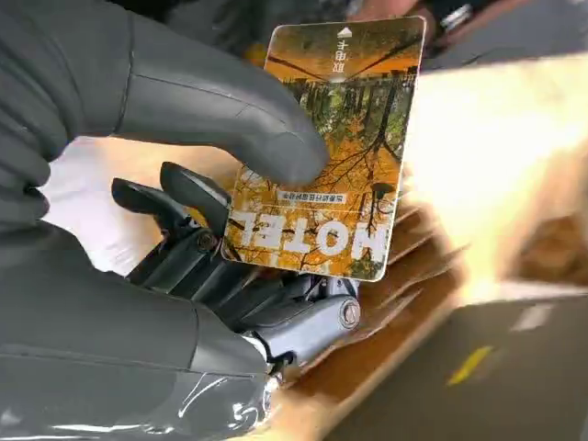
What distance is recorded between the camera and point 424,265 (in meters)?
0.362

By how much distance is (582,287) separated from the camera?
668 mm

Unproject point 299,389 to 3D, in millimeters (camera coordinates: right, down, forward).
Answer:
(4, 121, 283)

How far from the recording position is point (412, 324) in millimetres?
319

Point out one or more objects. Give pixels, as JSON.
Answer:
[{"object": "card", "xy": [334, 148]}]

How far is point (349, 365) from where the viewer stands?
0.290 meters

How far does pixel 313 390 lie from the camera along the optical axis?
0.915 ft

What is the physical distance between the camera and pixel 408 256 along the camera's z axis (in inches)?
14.87

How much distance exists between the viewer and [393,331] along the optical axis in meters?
0.313

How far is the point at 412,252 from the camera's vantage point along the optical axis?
0.383 m
